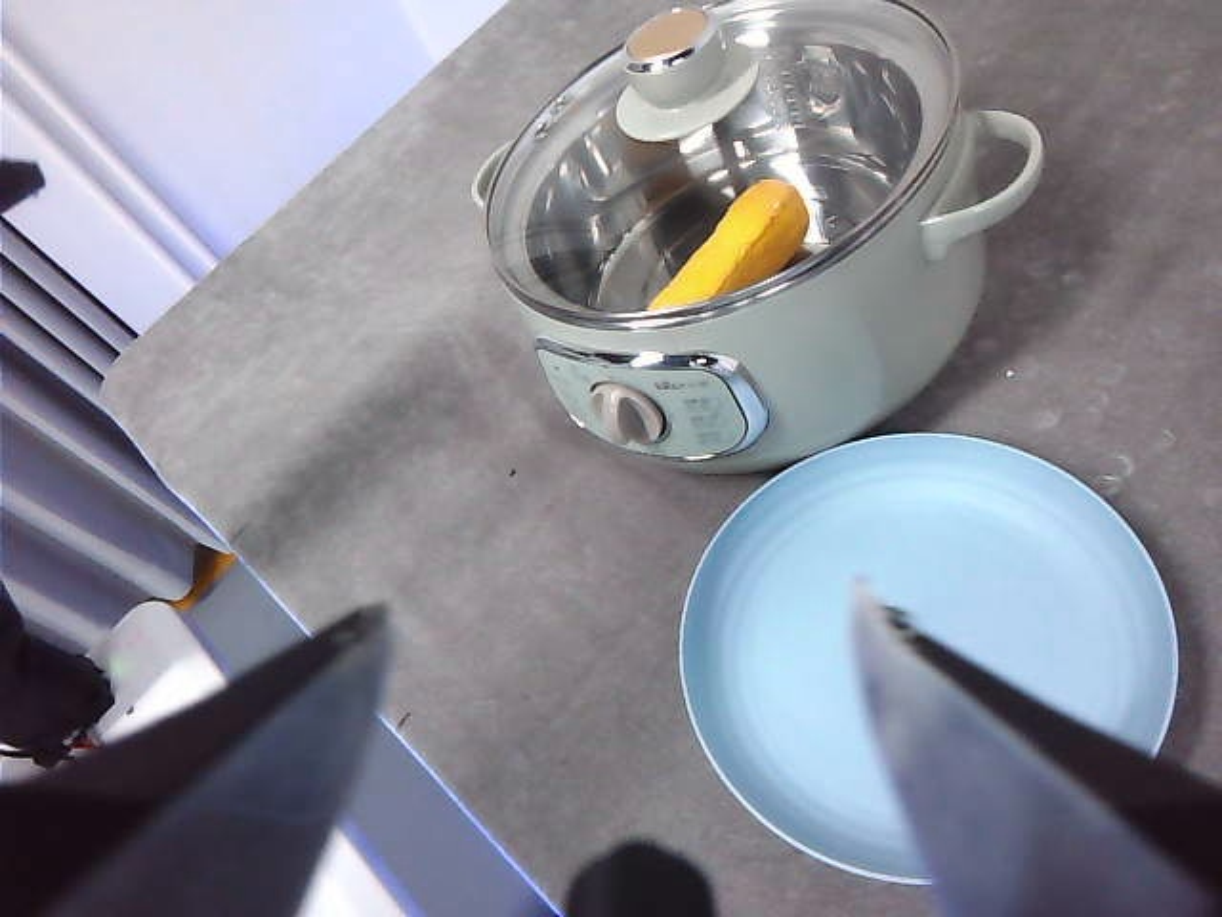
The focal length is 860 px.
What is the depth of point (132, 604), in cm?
156.9
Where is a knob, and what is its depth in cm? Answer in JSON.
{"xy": [631, 419], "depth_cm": 41.1}
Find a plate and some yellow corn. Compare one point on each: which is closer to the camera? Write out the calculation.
Plate: at (969, 533), depth: about 40.5 cm
Yellow corn: at (753, 243), depth: about 45.6 cm
Comparison: 40.5 < 45.6
Closer to the camera: plate
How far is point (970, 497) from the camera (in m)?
0.411
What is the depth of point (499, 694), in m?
0.452
